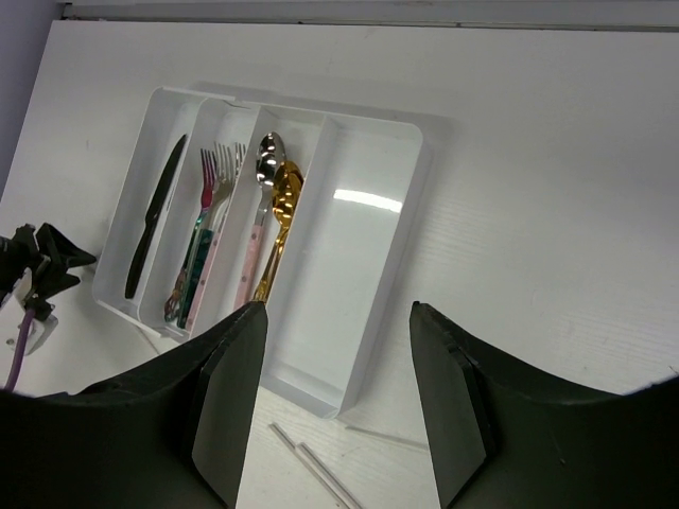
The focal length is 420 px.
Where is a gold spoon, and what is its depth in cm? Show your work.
Pixel: (289, 179)
Opposite edges: (268, 298), (291, 162)
Apparent span = sqrt((291 - 268)**2 + (298 - 162)**2) = 138 px
True span ~ 13.9 cm
Distance from the camera = focal length * true span / apparent span = 420 * 13.9 / 138 = 42.3 cm
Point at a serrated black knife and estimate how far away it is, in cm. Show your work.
Pixel: (171, 167)
Opposite edges: (126, 297), (178, 140)
Apparent span = sqrt((178 - 126)**2 + (297 - 140)**2) = 165 px
True span ~ 20.6 cm
Distance from the camera = focal length * true span / apparent span = 420 * 20.6 / 165 = 52.4 cm
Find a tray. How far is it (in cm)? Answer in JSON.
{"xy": [364, 164], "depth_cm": 40.4}
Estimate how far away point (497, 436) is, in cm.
6.7
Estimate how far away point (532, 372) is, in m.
0.082
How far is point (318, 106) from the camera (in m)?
0.437
